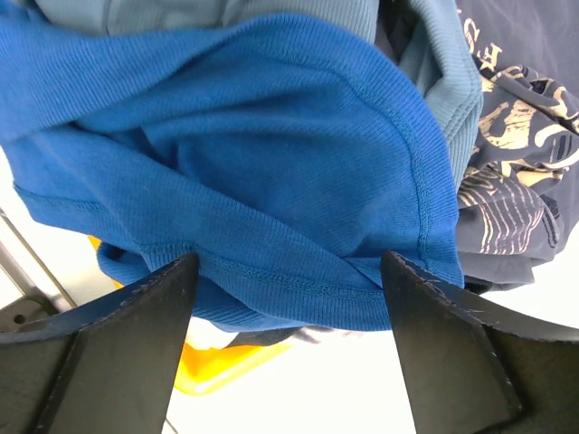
sensor-to-spot at x=556, y=69 distance (millimetres): 236
sensor-to-spot at x=131, y=74 distance (millimetres): 129
sensor-to-spot at x=192, y=118 distance (millimetres): 141
sensor-to-spot at x=334, y=210 distance (millimetres): 151
